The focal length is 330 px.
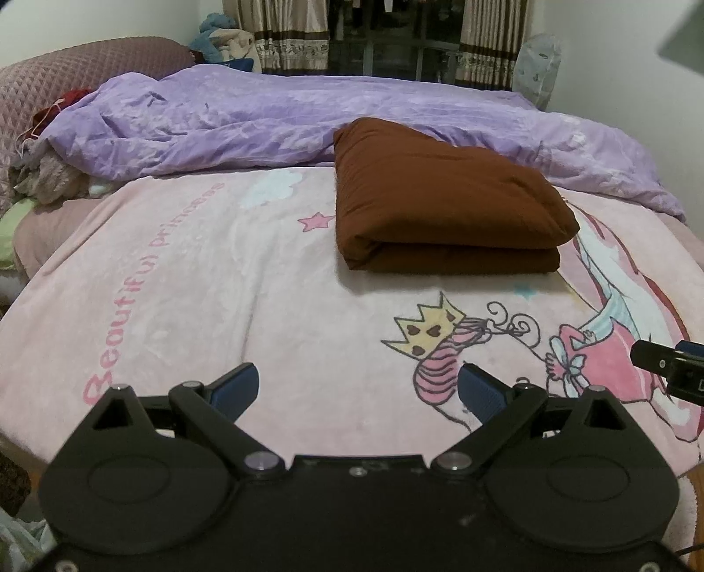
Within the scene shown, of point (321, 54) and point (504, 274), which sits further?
point (321, 54)

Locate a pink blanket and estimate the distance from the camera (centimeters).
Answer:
(220, 317), 32.4 centimeters

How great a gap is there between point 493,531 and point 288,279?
35.4 centimetres

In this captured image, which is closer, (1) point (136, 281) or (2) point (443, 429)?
(2) point (443, 429)

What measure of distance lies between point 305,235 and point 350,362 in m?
0.22

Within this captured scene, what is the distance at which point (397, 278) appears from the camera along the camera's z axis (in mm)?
379

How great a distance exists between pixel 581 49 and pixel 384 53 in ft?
7.49

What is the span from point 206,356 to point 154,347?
0.06 meters

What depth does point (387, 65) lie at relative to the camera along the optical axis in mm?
3156

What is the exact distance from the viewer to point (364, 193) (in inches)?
14.35

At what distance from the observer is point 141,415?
0.07 m

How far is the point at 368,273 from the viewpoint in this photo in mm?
384

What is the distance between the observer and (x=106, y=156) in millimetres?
587

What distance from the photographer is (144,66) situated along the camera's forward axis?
3.767 ft

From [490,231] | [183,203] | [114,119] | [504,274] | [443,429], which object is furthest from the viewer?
[114,119]

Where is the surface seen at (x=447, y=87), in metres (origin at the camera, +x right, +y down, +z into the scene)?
(0.511, -1.156, 1.621)

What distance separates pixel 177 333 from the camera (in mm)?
302

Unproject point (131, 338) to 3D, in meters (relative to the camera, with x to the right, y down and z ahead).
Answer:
(-0.248, 0.057, 0.291)

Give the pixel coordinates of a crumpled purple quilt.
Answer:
[264,119]
